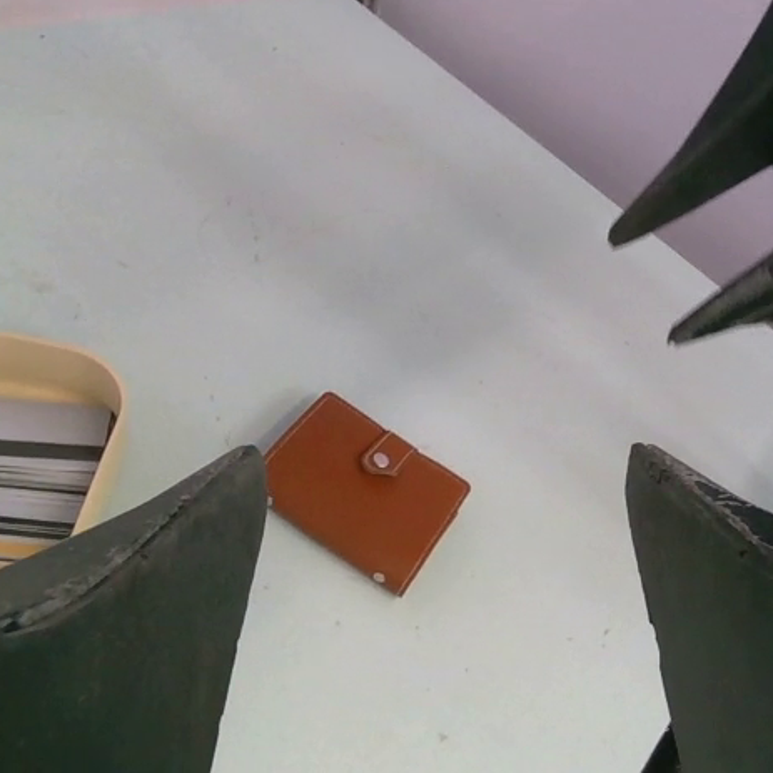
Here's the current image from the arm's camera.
Does the small reddish-brown stitched-leather card holder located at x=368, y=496 lie left or right of the jaws?
Answer:
left
